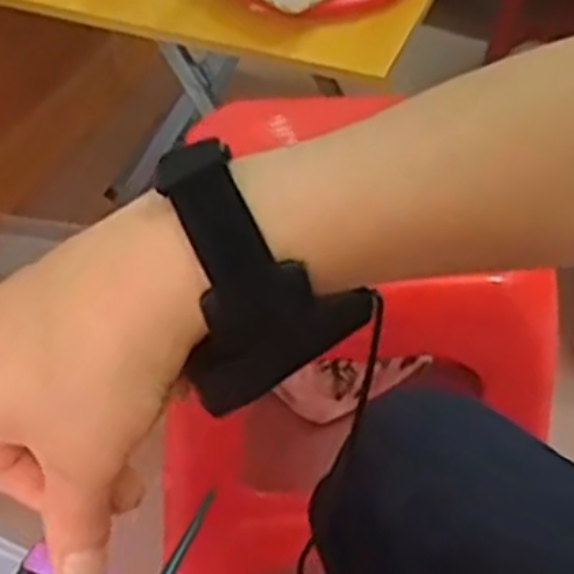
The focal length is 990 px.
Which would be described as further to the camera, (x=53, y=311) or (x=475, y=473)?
(x=475, y=473)

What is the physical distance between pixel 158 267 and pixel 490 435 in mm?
396

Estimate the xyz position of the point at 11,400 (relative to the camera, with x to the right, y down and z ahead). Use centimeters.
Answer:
(-8.9, 3.6, 32.1)

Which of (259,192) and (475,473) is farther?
(475,473)

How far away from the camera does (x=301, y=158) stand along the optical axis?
12.28 inches

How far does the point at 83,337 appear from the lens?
0.312 m

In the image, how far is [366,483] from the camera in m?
0.622

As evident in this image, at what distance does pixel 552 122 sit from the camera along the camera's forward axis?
31.7 centimetres

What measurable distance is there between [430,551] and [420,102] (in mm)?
364

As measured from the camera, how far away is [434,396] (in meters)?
0.667

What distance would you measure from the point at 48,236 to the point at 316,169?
3.784 ft

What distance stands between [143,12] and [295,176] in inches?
35.71

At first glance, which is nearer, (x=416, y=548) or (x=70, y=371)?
(x=70, y=371)

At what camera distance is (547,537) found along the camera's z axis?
23.49 inches

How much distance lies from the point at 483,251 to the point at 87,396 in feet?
0.444

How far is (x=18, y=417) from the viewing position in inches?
12.67

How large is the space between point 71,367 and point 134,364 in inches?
0.78

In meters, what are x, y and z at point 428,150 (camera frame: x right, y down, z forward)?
(0.045, -0.044, 0.315)

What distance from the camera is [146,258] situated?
306mm

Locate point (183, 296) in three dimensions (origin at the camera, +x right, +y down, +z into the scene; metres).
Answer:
(-0.032, 0.003, 0.305)

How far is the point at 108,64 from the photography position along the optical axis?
5.606 ft
